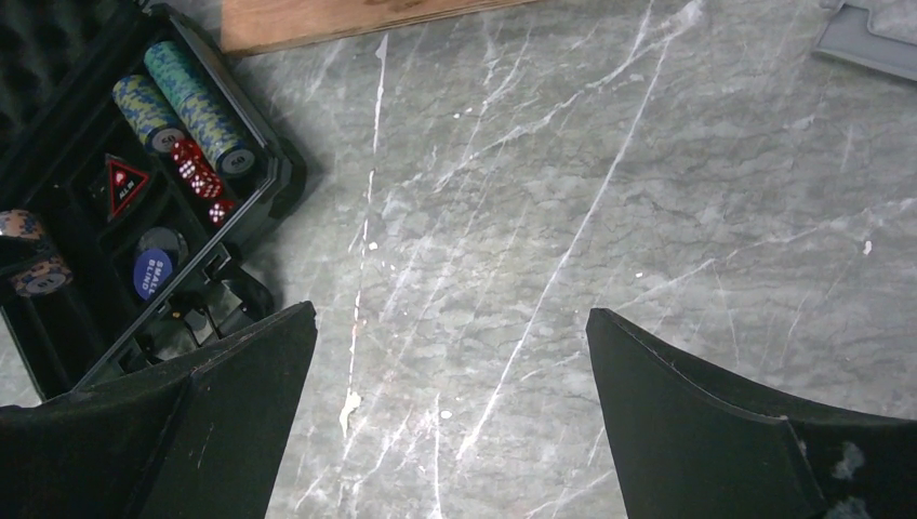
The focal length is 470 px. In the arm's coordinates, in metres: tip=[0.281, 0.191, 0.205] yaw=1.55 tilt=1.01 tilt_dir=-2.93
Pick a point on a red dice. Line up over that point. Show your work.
Red dice: pixel (224, 205)
Where the gripper would land: (553, 308)
Gap right in the image ≈ -0.272 m
Gap up in the image ≈ 0.085 m
Image right, in the arm's axes = (cos(yaw), sin(yaw)) = (cos(1.55), sin(1.55)) = (0.021, 1.000)
Image up, in the arm's axes = (-sin(yaw), cos(yaw)) = (-1.000, 0.021)
Move = gap right × image right + gap up × image up = -0.272 × (0.021, 1.000) + 0.085 × (-1.000, 0.021) = (-0.091, -0.270) m
Goal = tip + move = (0.281, 0.191) + (-0.091, -0.270) = (0.190, -0.079) m
Length of the move = √((-0.091)² + (-0.270)²) = 0.285 m
Lined up before the move (within 0.02 m)? 0.285 ≥ 0.02, so no
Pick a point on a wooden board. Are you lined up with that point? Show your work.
Wooden board: pixel (268, 26)
Where the gripper would land: (553, 308)
Gap right in the image ≈ -0.242 m
Gap up in the image ≈ 0.247 m
Image right, in the arm's axes = (cos(yaw), sin(yaw)) = (cos(1.55), sin(1.55)) = (0.021, 1.000)
Image up, in the arm's axes = (-sin(yaw), cos(yaw)) = (-1.000, 0.021)
Move = gap right × image right + gap up × image up = -0.242 × (0.021, 1.000) + 0.247 × (-1.000, 0.021) = (-0.252, -0.237) m
Goal = tip + move = (0.281, 0.191) + (-0.252, -0.237) = (0.029, -0.046) m
Length of the move = √((-0.252)² + (-0.237)²) = 0.346 m
Lined up (within 0.02 m)? 0.346 ≥ 0.02, so no
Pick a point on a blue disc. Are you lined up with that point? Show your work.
Blue disc: pixel (154, 262)
Where the gripper would land: (553, 308)
Gap right in the image ≈ -0.355 m
Gap up in the image ≈ 0.040 m
Image right, in the arm's axes = (cos(yaw), sin(yaw)) = (cos(1.55), sin(1.55)) = (0.021, 1.000)
Image up, in the arm's axes = (-sin(yaw), cos(yaw)) = (-1.000, 0.021)
Move = gap right × image right + gap up × image up = -0.355 × (0.021, 1.000) + 0.040 × (-1.000, 0.021) = (-0.047, -0.354) m
Goal = tip + move = (0.281, 0.191) + (-0.047, -0.354) = (0.234, -0.163) m
Length of the move = √((-0.047)² + (-0.354)²) = 0.357 m
Lined up (within 0.02 m)? 0.357 ≥ 0.02, so no
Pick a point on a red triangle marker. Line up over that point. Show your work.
Red triangle marker: pixel (129, 178)
Where the gripper would land: (553, 308)
Gap right in the image ≈ -0.400 m
Gap up in the image ≈ 0.122 m
Image right, in the arm's axes = (cos(yaw), sin(yaw)) = (cos(1.55), sin(1.55)) = (0.021, 1.000)
Image up, in the arm's axes = (-sin(yaw), cos(yaw)) = (-1.000, 0.021)
Move = gap right × image right + gap up × image up = -0.400 × (0.021, 1.000) + 0.122 × (-1.000, 0.021) = (-0.130, -0.397) m
Goal = tip + move = (0.281, 0.191) + (-0.130, -0.397) = (0.151, -0.206) m
Length of the move = √((-0.130)² + (-0.397)²) = 0.418 m
Lined up before the move (within 0.02 m)? 0.418 ≥ 0.02, so no
